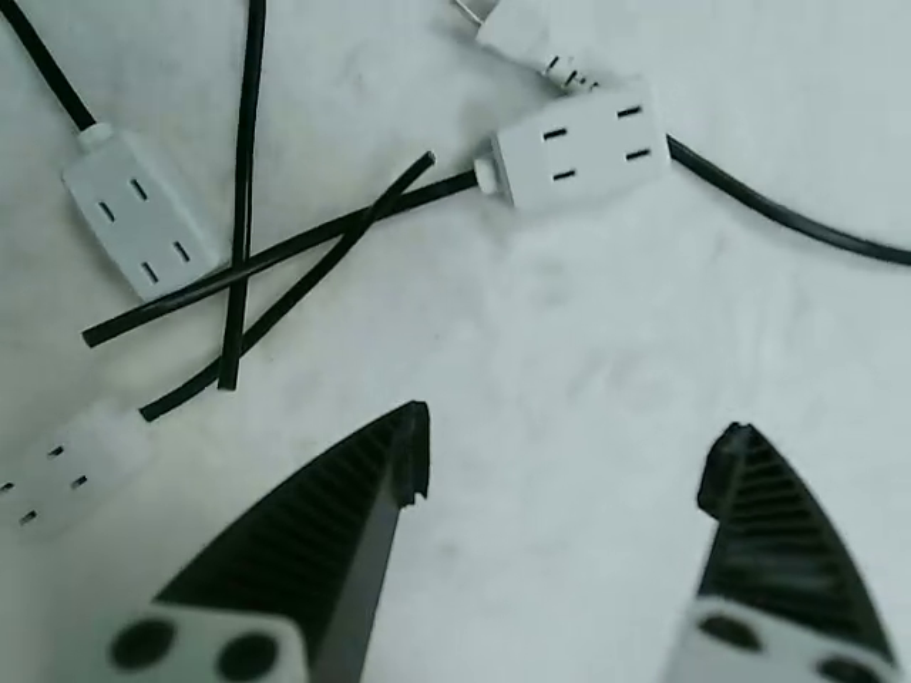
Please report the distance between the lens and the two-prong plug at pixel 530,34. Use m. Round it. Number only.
0.19
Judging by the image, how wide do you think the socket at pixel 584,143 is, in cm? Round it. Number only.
3
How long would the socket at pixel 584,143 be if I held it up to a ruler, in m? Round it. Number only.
0.05
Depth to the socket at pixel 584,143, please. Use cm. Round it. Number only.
19
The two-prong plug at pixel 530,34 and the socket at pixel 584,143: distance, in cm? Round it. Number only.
4
